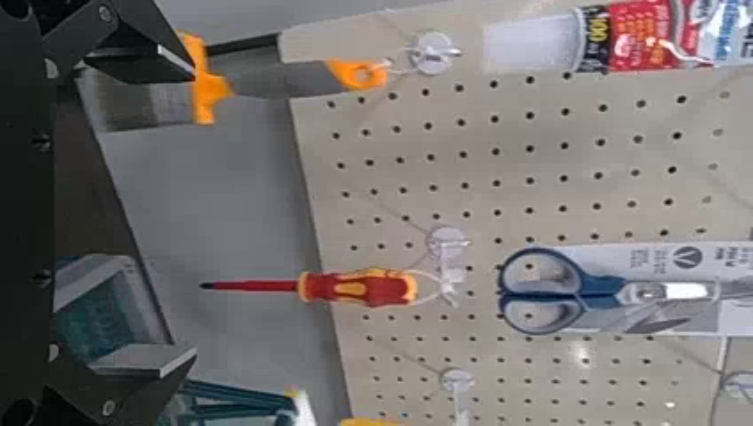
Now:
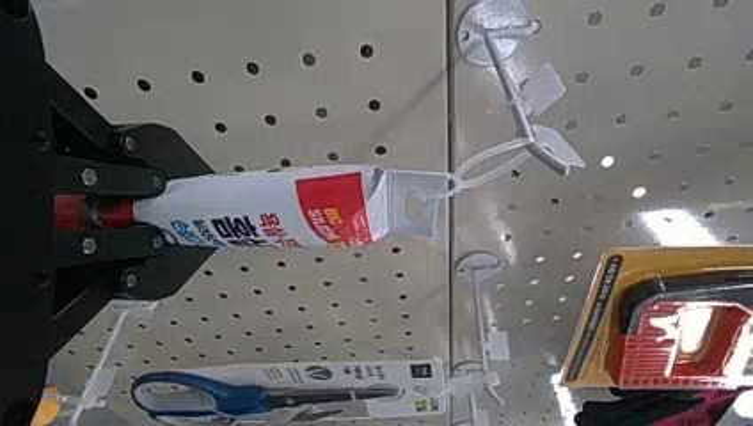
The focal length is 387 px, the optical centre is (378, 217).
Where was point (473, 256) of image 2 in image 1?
out of view
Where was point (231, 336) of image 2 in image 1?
hidden
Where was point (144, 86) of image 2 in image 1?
hidden
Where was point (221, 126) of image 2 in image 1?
hidden
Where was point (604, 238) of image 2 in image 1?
out of view
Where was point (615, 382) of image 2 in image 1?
out of view
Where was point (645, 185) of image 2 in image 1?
out of view
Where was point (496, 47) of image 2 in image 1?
out of view
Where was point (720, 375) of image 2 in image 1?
out of view
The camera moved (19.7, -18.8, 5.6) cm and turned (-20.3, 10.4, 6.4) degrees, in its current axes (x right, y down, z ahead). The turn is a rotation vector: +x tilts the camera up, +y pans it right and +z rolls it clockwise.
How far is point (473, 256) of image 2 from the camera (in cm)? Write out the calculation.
Match in image 1: out of view, so can't triangulate
Depth by eye ≈ 29.2 cm
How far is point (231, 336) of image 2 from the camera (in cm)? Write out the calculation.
Match in image 1: hidden, so can't triangulate
Depth by eye ≈ 35.4 cm
